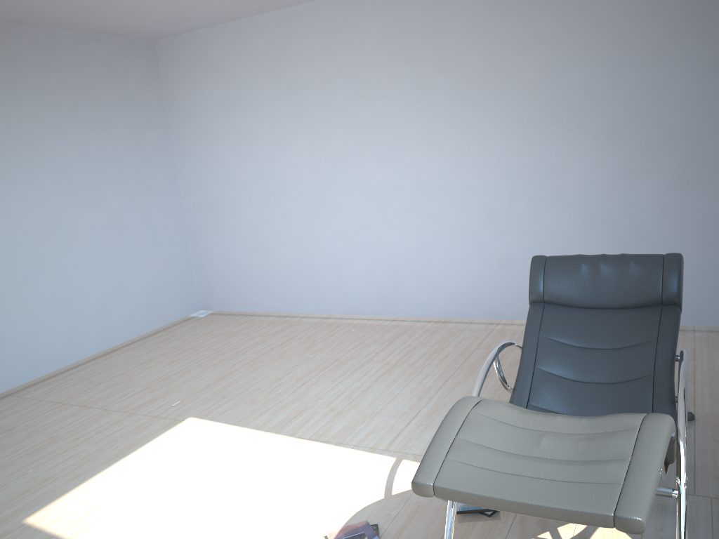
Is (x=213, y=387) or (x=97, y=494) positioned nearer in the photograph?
(x=97, y=494)

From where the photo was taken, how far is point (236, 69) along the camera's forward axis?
239 inches

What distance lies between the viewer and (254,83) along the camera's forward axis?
5996 millimetres

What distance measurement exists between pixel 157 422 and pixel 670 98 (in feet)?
13.8

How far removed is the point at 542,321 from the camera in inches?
125

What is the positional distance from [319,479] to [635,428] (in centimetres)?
177

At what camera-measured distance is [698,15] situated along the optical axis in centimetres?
423

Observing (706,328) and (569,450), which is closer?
(569,450)

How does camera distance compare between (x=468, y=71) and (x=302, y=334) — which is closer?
(x=468, y=71)

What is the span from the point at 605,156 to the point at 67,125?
4543 mm

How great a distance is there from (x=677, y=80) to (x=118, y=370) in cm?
493

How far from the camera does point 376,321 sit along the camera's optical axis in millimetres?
5922

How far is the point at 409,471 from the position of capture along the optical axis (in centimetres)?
317

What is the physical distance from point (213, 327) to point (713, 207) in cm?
457

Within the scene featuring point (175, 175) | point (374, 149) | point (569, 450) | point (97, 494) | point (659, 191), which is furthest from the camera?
point (175, 175)

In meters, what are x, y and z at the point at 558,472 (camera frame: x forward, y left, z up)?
(1.76, -0.56, -0.57)

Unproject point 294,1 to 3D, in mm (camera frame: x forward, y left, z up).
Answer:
(5420, 565, 2338)

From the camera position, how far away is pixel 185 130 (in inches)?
257

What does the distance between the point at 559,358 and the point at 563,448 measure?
116cm

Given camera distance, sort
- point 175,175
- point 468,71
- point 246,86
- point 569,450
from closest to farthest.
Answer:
point 569,450 → point 468,71 → point 246,86 → point 175,175

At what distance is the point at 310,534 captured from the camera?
275cm

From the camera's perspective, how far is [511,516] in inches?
107

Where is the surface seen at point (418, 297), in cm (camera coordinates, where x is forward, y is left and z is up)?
(570, -54, -25)
